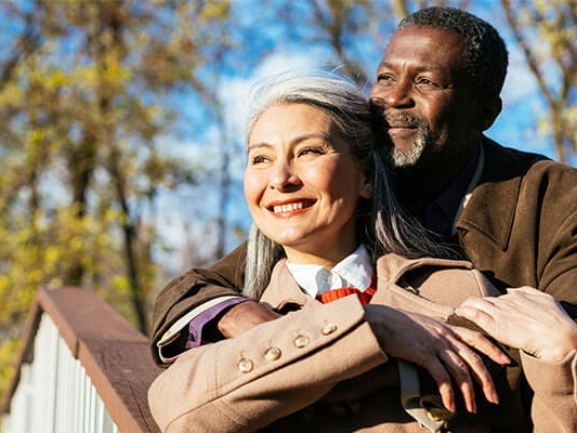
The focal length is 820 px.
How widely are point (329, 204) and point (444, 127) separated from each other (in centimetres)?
70

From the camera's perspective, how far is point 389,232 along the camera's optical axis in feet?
7.36

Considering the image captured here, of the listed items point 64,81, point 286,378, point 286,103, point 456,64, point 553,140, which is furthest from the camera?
point 64,81

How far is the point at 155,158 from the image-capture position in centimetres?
1161

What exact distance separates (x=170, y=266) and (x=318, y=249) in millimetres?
17679

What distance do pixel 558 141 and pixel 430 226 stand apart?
6.21 meters

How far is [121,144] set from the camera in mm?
11397

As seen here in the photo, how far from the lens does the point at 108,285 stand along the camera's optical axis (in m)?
12.5

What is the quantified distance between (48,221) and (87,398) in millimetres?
8002

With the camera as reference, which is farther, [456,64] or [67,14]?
[67,14]

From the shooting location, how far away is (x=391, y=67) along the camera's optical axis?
2.74 meters

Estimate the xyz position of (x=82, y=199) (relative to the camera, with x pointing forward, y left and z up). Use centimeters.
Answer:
(1238, 310, 25)

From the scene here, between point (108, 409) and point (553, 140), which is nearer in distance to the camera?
point (108, 409)

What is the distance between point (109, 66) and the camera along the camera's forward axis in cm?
1118

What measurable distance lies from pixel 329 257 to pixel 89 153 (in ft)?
31.8

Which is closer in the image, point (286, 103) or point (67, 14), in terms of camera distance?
point (286, 103)

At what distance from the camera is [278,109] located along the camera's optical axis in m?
2.25

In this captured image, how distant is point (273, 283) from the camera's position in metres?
2.24

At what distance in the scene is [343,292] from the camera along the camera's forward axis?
2.09 metres

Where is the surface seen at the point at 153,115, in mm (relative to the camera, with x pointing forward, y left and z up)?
(11207, 1847, 1381)

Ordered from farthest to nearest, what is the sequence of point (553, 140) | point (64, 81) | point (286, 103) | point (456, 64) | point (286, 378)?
1. point (64, 81)
2. point (553, 140)
3. point (456, 64)
4. point (286, 103)
5. point (286, 378)

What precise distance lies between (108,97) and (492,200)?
30.6 ft

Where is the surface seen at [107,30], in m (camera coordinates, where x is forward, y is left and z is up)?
(12.12, 2.67, 2.74)
